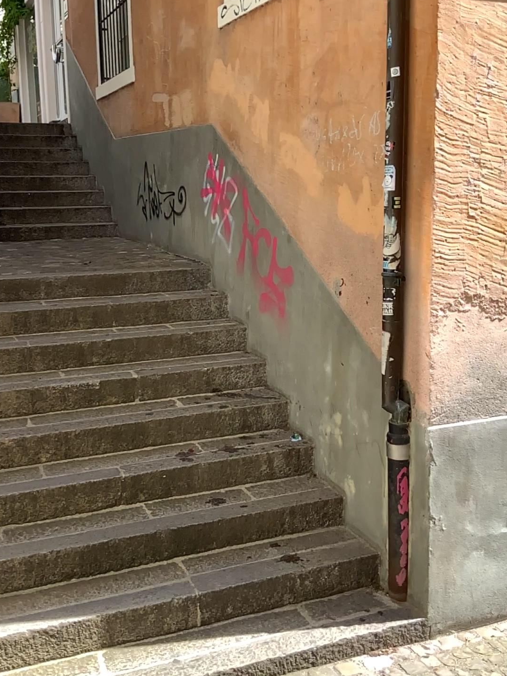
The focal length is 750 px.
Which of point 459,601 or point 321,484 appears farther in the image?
point 321,484

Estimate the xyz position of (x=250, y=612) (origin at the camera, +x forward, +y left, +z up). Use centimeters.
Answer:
(339, 1, -121)

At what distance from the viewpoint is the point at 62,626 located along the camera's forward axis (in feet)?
10.1

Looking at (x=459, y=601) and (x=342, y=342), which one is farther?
(x=342, y=342)

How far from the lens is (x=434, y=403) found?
3.27 metres

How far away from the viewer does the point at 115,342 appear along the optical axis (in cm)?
463

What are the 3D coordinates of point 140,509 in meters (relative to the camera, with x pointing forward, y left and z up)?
(3.65, 0.54, -0.82)

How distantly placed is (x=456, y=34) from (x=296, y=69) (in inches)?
45.6

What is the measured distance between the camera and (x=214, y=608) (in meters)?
3.34

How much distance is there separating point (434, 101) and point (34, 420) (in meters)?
2.50

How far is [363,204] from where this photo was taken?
3591 millimetres

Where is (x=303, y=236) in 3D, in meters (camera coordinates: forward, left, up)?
(4.07, -0.27, 0.55)

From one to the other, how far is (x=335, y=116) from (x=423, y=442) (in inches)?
63.7

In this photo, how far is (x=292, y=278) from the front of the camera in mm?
4233

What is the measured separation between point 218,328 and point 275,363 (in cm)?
52

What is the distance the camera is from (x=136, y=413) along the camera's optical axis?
13.5 feet

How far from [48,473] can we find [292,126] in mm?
2222

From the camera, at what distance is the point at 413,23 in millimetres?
3074

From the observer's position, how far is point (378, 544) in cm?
364

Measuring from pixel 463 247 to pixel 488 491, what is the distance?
3.68ft
